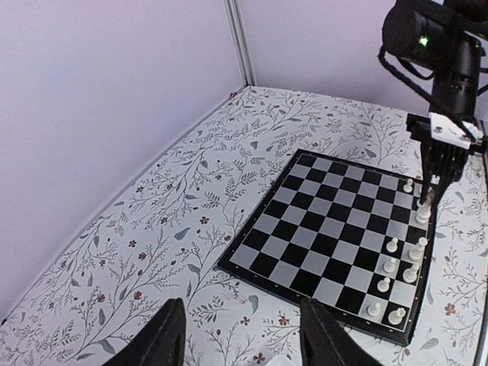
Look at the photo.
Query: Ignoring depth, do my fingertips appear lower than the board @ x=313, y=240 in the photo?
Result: yes
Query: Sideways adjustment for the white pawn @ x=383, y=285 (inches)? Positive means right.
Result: 7.0
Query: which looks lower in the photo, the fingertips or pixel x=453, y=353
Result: pixel x=453, y=353
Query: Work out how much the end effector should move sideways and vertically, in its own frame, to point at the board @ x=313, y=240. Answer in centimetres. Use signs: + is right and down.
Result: [10.0, 14.4]
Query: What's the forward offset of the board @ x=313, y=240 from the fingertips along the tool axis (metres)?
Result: 0.221
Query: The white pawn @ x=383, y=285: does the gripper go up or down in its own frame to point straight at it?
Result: down
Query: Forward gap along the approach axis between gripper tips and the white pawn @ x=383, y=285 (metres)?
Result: 0.130
